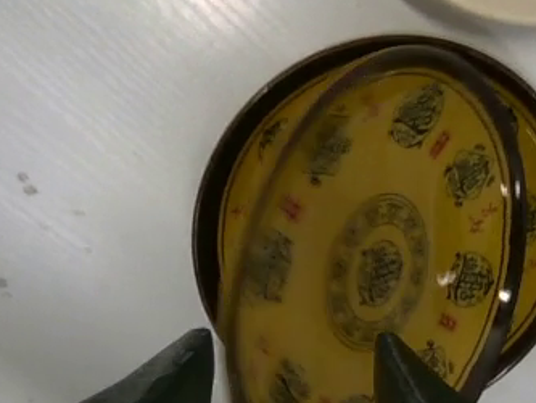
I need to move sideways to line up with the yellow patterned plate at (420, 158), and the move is 38mm to the right.
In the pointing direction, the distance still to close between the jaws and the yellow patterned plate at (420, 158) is 69mm.
